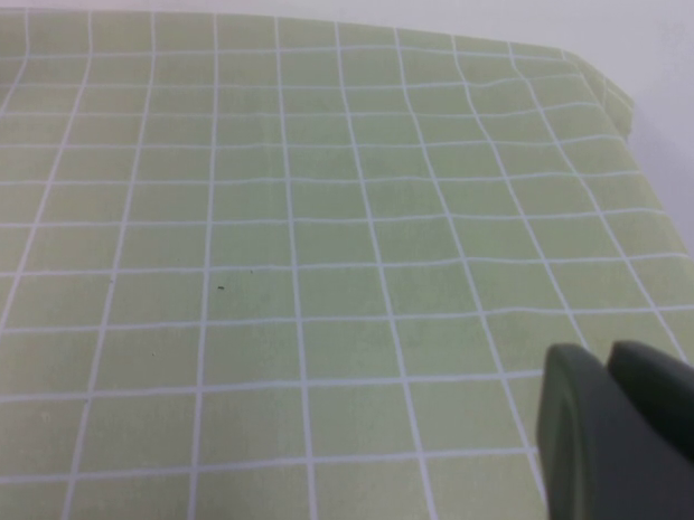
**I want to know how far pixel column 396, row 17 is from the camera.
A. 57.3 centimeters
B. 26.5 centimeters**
A.

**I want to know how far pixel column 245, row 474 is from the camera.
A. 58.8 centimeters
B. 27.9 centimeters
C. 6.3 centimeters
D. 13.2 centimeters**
B.

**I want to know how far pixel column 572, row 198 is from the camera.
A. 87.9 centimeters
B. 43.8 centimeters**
B.

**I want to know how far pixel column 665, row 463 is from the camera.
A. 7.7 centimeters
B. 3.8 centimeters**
A.

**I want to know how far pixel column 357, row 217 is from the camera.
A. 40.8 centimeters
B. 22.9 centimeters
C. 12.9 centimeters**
A.

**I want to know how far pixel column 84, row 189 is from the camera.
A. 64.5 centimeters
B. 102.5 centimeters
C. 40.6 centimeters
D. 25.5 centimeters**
C.

